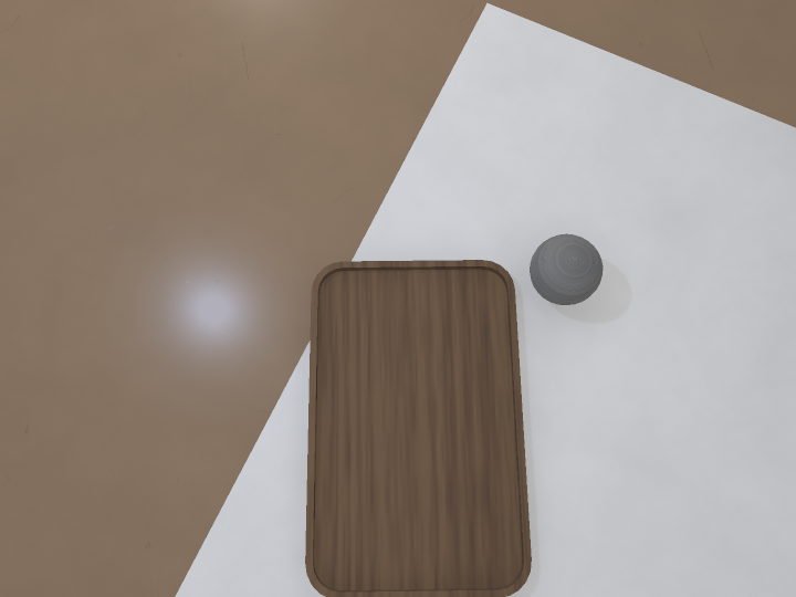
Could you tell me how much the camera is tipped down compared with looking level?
75°
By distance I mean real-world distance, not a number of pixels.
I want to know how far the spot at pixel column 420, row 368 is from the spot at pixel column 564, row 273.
11 cm
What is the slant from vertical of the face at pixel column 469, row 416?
90°
